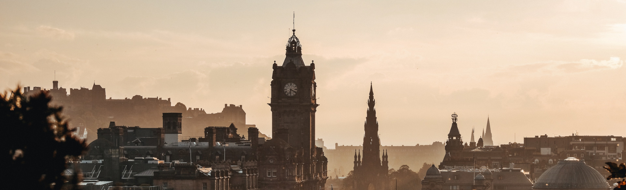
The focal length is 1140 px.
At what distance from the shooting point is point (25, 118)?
50875 millimetres

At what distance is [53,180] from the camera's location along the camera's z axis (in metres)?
50.5

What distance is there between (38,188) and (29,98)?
4142 mm

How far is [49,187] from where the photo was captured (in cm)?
5016

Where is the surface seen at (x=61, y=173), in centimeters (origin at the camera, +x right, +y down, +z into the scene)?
(-1119, 351, 5081)

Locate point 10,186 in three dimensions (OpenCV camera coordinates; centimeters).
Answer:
(-1301, 394, 4912)

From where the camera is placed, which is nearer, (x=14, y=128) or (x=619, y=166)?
(x=619, y=166)

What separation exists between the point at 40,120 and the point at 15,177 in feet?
9.68

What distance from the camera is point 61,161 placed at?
167 feet

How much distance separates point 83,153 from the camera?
5247 centimetres

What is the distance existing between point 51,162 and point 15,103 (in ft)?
10.4

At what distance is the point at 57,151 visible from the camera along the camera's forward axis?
5084 cm

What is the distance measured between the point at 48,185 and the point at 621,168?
24905 millimetres

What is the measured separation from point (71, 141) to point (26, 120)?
2.25m

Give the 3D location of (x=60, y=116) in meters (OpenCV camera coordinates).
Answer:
(-11.31, 0.96, 51.06)

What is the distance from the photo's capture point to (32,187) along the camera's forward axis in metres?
49.7

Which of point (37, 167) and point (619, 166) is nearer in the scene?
point (619, 166)

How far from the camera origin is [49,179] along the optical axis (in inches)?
1987

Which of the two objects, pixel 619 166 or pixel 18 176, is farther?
pixel 18 176

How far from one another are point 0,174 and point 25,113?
327cm

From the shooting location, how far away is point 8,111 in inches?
1988
